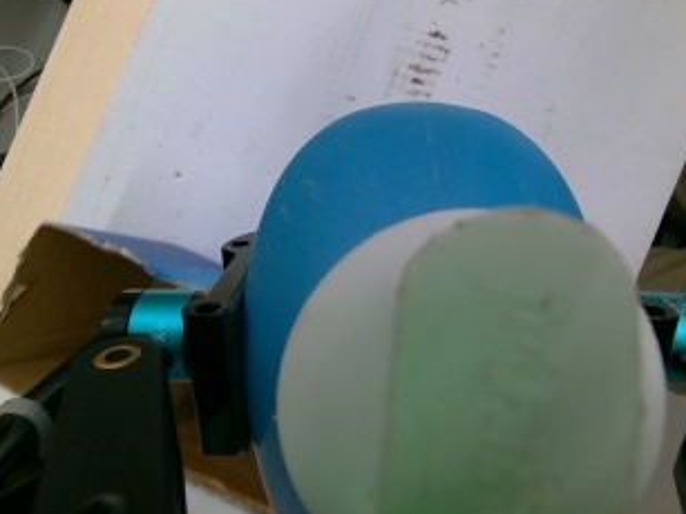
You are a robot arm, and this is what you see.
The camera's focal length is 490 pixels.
**Question:** Which one's further back, the spot at pixel (x=358, y=229) or the spot at pixel (x=673, y=175)?
**Answer:** spot at pixel (x=673, y=175)

**Question:** How far does the spot at pixel (x=398, y=153) lie from the point of view of this shot? (in centimeters) Round it.
**Answer:** 9

**Question:** The spot at pixel (x=579, y=414) or the spot at pixel (x=595, y=132), farther from camera?
**Answer:** spot at pixel (x=595, y=132)

**Question:** Camera-to-spot at pixel (x=515, y=403) range? (in centimeters) Round it.
**Answer:** 6

**Question:** What distance is there between the spot at pixel (x=595, y=132) and the spot at pixel (x=579, y=414)? (in centimeters) Round it.
**Answer:** 41

**Question:** Report the depth value at the spot at pixel (x=506, y=499). (in centimeters) Round it.
**Answer:** 6

